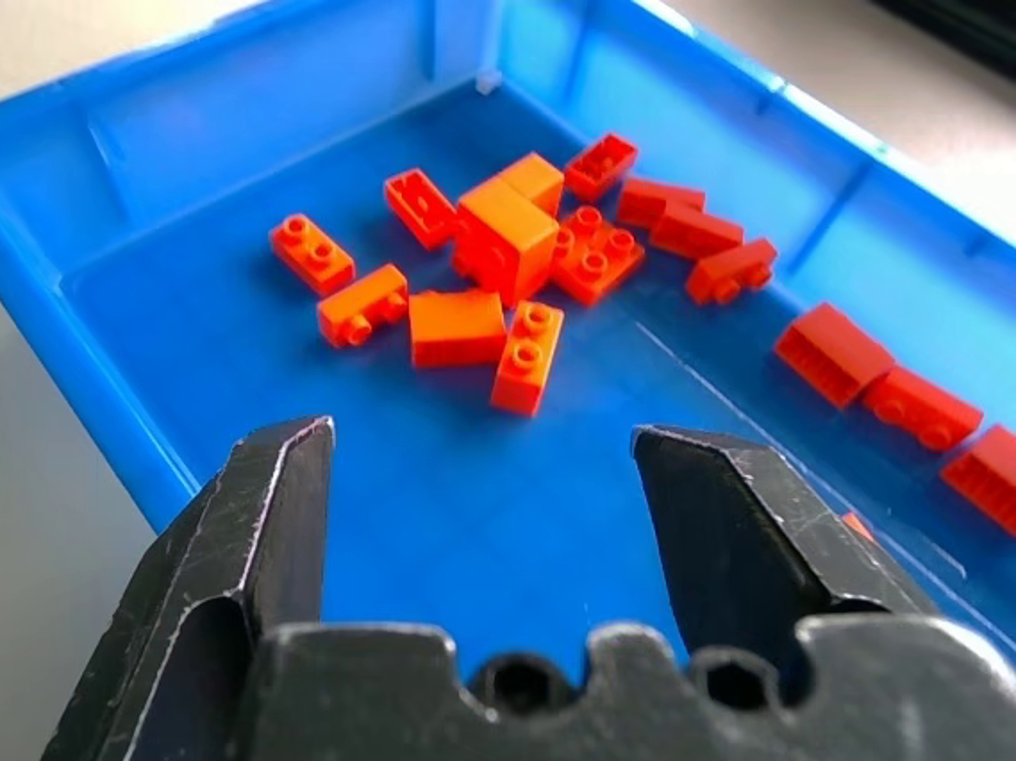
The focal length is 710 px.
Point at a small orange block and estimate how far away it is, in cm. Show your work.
Pixel: (299, 242)
Opposite edges: (295, 272), (329, 238)
Span in the image = √((329 − 295)² + (272 − 238)²) = 48 px
Actual span ≈ 1.7 cm
Depth = focal length × actual span ÷ span in the image = 710 × 1.7 ÷ 48 = 25.1 cm
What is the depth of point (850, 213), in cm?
23.0
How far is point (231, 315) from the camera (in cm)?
24.4
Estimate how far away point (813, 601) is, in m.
0.064
